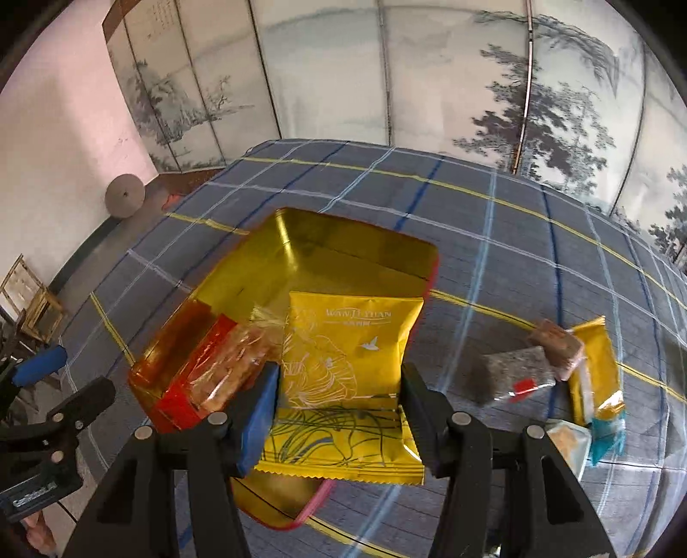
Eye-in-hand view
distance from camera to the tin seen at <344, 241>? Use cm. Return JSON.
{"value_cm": 26.0}

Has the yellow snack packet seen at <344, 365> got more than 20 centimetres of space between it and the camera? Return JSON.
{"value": false}

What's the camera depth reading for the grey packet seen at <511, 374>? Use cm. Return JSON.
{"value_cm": 15.2}

